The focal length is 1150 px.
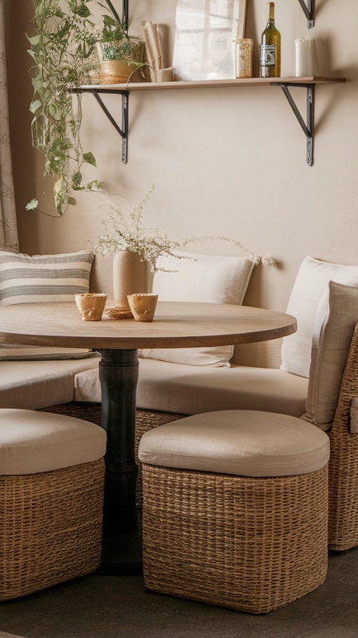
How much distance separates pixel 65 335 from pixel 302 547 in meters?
0.90

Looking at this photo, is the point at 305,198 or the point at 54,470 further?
the point at 305,198

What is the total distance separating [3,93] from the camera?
4.86 m

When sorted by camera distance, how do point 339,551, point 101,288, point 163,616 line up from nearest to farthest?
point 163,616 → point 339,551 → point 101,288

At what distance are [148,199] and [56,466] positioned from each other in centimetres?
163

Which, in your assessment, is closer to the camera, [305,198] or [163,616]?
[163,616]

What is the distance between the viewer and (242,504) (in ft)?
10.6

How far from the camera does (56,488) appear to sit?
3.38 metres

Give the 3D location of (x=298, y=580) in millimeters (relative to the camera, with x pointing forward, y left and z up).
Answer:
(3328, -336, -737)

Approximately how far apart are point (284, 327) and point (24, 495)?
2.96 ft

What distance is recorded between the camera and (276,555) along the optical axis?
3244 mm

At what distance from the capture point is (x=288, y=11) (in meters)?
4.25

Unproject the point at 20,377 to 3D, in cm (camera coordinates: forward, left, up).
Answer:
(412, 57, -21)

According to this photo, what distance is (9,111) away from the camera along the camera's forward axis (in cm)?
503

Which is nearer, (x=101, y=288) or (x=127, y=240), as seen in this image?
(x=127, y=240)

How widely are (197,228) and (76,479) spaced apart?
1438 mm

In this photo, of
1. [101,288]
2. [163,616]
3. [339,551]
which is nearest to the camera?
[163,616]

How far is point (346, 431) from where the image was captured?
3724 millimetres

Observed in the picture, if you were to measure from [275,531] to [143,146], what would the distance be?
199 centimetres

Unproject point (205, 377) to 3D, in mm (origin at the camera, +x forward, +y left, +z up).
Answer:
(4024, -92, -203)

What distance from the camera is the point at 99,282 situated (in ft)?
15.9

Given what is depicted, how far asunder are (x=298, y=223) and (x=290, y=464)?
4.37 ft

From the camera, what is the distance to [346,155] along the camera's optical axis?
4177 millimetres
